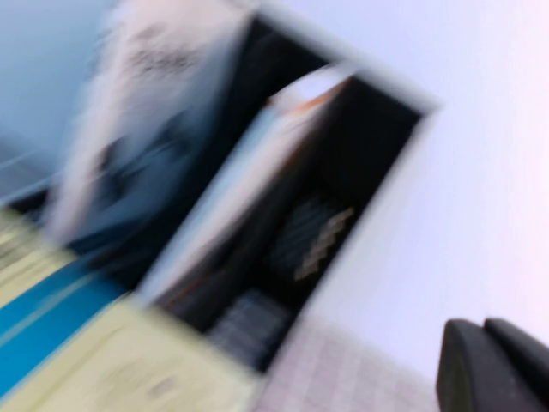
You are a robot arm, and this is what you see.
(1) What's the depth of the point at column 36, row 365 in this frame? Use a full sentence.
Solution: The estimated depth of the point at column 36, row 365 from the camera is 28.2 centimetres.
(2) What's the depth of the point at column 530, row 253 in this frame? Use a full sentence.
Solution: The estimated depth of the point at column 530, row 253 from the camera is 59.0 centimetres.
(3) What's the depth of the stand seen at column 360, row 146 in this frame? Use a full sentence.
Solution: The estimated depth of the stand seen at column 360, row 146 from the camera is 55.6 centimetres.
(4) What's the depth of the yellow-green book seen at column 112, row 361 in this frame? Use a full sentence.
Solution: The estimated depth of the yellow-green book seen at column 112, row 361 from the camera is 30.5 centimetres.
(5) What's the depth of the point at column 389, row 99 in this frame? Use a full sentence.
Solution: The estimated depth of the point at column 389, row 99 from the camera is 53.3 centimetres.
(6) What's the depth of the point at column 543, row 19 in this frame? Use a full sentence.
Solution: The estimated depth of the point at column 543, row 19 from the camera is 50.7 centimetres.
